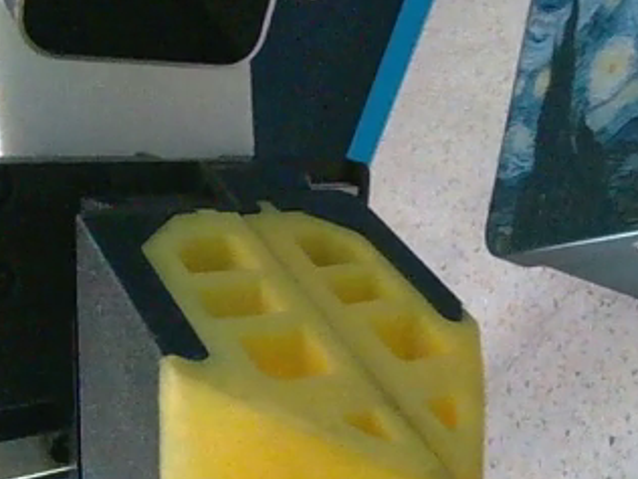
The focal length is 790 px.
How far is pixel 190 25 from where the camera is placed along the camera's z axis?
135 mm

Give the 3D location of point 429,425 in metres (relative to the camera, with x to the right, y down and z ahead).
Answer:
(0.014, 0.023, 0.097)

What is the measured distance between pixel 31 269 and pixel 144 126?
36 millimetres

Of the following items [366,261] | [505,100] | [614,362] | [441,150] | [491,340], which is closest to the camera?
[366,261]

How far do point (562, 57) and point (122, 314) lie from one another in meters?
0.23

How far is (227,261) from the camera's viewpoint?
120mm

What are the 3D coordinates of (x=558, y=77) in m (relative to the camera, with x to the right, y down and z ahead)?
(0.087, -0.059, 0.286)

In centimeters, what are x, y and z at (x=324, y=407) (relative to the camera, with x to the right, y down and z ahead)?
(0.1, 2.0, 9.5)

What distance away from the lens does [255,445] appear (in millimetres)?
92

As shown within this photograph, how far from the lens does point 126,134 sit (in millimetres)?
153

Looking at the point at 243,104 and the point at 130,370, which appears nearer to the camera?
the point at 130,370

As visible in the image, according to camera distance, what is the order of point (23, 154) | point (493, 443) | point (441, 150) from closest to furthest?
1. point (23, 154)
2. point (493, 443)
3. point (441, 150)

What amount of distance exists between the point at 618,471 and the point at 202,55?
24.3 cm

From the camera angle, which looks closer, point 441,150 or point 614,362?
point 614,362

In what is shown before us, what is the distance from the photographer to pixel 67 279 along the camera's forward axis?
139 mm

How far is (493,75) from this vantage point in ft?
1.65

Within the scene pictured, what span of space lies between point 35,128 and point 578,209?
0.557ft

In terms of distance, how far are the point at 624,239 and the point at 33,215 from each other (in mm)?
169

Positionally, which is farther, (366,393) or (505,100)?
(505,100)

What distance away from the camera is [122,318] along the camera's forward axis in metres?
0.11

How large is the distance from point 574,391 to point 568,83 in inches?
5.40

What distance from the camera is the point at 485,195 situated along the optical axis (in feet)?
1.53

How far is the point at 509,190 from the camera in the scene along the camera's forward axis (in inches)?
11.59
